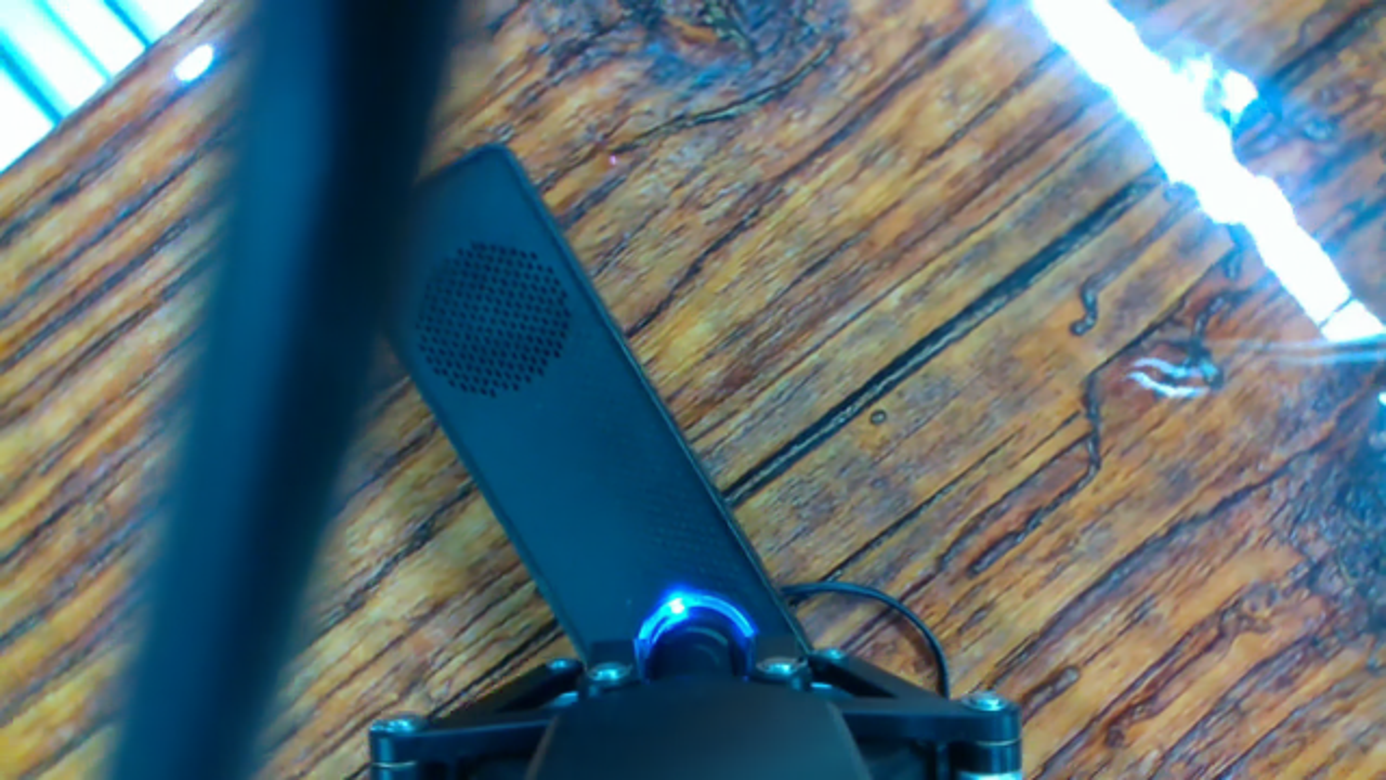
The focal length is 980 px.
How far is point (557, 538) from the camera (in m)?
0.29
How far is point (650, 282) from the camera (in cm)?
34.5
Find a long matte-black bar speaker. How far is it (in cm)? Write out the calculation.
Pixel: (603, 499)
Edge pixels: (418, 193), (664, 599)
Apparent span = √((664 − 418)² + (599 − 193)²) = 475 px
Physical span ≈ 13.8 cm
Distance = focal length × physical span / apparent span = 980 × 13.8 / 475 = 28.5 cm
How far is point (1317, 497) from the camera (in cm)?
35.4
